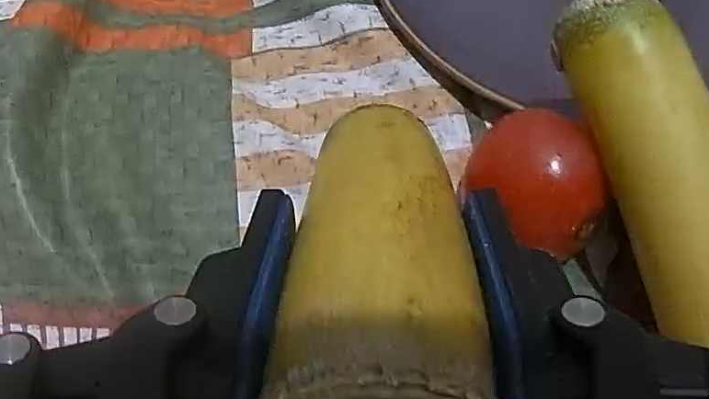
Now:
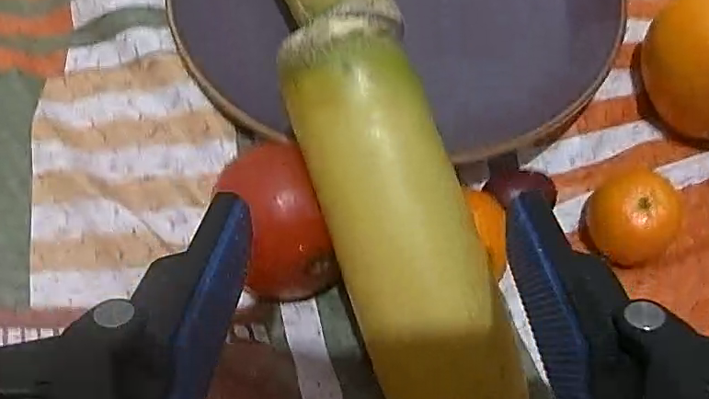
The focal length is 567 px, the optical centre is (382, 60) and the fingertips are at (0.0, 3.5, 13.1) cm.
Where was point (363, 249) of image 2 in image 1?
[663, 204]
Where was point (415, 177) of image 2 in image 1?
[703, 131]
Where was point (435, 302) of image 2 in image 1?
out of view
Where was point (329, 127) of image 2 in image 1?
[627, 85]
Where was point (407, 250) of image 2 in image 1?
[707, 202]
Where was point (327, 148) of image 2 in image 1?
[625, 106]
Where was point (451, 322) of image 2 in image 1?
out of view
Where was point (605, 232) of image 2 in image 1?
out of view
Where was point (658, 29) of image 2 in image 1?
out of view
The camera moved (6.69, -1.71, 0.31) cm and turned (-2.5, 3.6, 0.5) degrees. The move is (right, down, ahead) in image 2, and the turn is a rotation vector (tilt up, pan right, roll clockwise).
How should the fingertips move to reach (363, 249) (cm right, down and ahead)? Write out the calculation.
Match in image 1: (663, 204)
Lens distortion: too large to triangulate
Depth by eye ≈ 12.8 cm
Right of the camera ≈ -0.5 cm
Down from the camera ≈ 4.5 cm
From the fingertips = (right, down, depth) − fingertips = (-0.5, 4.5, 12.8) − (0.0, 3.5, 13.1) = (-0.5, 1.0, -0.3) cm
Between the fingers? yes
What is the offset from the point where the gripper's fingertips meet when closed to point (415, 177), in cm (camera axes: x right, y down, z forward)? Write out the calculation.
Match in image 1: (703, 131)
Lens distortion: too large to triangulate
Depth by eye ≈ 13.1 cm
Right of the camera = (x − centre x) × depth / focal length = (415 − 382) × 13.1 / 567 = 0.8 cm
Down from the camera = (y − centre y) × depth / focal length = (177 − 60) × 13.1 / 567 = 2.7 cm
From the fingertips = (right, down, depth) − fingertips = (0.8, 2.7, 13.1) − (0.0, 3.5, 13.1) = (0.8, -0.8, 0.0) cm
Between the fingers? yes
